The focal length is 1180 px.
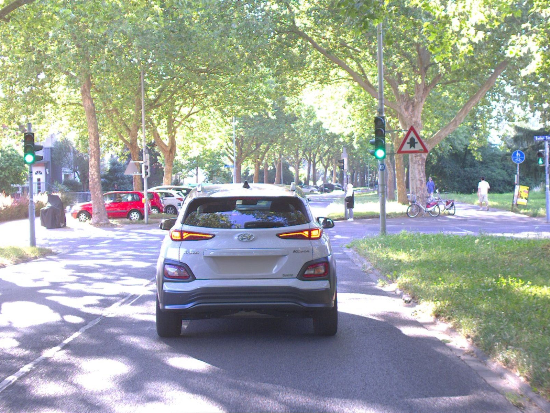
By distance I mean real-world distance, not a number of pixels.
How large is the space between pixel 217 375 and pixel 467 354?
247 cm

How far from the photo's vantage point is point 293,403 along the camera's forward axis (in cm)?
842

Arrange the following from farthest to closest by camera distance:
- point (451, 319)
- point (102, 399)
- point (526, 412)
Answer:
point (451, 319), point (102, 399), point (526, 412)

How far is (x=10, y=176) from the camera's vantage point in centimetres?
6848

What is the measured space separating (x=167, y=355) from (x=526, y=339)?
3262mm

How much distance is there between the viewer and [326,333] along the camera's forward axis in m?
11.4

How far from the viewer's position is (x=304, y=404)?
8330mm

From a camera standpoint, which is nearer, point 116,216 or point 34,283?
point 34,283

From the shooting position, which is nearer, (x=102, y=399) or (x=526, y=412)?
(x=526, y=412)

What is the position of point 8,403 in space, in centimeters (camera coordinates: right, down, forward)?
(-193, 142, 851)

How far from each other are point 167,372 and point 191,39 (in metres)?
43.8

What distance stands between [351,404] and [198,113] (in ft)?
213

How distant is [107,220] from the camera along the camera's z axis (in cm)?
5330

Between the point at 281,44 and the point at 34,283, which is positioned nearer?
the point at 34,283

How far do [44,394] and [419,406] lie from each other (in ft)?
9.18

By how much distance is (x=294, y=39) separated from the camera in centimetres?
4726

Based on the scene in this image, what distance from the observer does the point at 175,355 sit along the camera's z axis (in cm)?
1079

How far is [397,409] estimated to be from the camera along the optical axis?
323 inches

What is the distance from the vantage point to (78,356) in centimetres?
1098

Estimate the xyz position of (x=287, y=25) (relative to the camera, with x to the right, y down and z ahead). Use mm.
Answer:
(566, -7982, 52516)

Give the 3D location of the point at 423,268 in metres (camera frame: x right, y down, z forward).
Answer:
(2.45, 1.02, 19.48)

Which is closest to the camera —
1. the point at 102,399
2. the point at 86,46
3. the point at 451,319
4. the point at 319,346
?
the point at 102,399

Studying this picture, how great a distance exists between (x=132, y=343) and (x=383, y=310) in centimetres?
411
